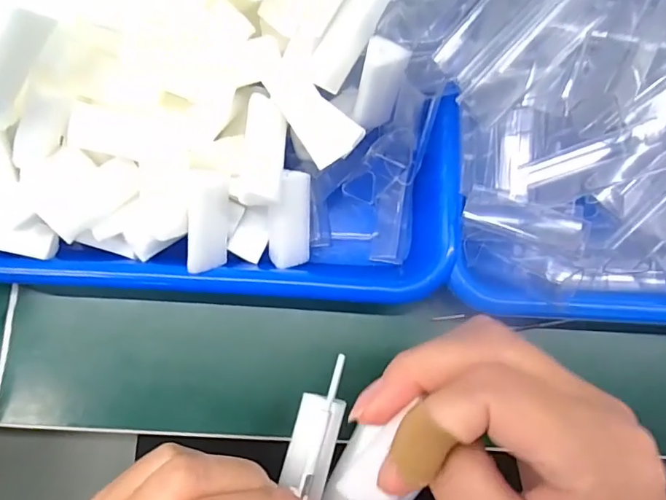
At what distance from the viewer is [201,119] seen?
0.21 metres

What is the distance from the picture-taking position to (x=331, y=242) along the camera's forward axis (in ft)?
0.84

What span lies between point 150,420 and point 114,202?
11.1 cm

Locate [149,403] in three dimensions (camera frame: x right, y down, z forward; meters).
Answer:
(-0.094, 0.078, 0.247)

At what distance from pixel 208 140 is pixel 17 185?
93 mm

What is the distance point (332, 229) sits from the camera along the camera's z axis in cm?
25.9

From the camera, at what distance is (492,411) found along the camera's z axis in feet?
0.46

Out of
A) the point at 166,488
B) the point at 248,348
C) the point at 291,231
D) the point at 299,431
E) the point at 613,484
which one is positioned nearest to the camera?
the point at 613,484

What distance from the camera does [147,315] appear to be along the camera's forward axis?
0.844 feet

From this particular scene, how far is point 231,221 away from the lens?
23.0cm

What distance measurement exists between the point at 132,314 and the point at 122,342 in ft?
0.05

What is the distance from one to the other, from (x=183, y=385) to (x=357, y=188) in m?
0.14

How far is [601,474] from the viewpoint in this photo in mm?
132

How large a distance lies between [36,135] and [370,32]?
0.15 m

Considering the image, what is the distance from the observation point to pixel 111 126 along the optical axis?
206mm

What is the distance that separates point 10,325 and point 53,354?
30mm

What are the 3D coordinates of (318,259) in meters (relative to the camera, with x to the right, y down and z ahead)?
(-0.008, 0.005, 0.254)

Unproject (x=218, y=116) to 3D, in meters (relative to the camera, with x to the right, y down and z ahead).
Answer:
(-0.050, -0.059, 0.214)

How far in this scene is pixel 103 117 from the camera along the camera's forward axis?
204 millimetres

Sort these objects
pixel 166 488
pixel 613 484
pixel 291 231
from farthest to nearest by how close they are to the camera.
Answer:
pixel 291 231 → pixel 166 488 → pixel 613 484

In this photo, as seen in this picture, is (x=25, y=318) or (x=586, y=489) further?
(x=25, y=318)

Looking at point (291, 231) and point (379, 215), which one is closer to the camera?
point (291, 231)
